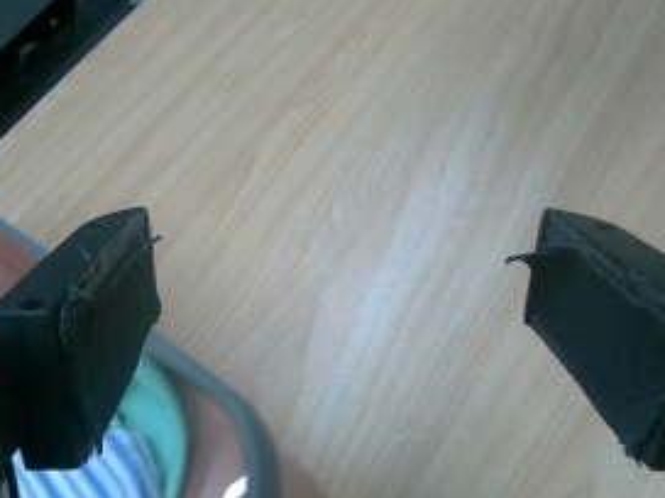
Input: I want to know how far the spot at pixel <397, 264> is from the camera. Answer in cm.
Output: I'd estimate 25.8 centimeters.
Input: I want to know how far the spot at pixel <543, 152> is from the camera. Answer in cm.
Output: It's roughly 26.8 centimeters from the lens.
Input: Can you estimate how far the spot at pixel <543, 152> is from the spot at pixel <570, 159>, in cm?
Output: That's roughly 1.3 centimeters.
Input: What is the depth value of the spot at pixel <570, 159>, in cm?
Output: The camera is 26.1 centimeters from the spot at pixel <570, 159>.
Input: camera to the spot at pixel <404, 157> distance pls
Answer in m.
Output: 0.292 meters or so.
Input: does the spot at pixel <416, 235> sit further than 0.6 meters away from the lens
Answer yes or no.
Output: No
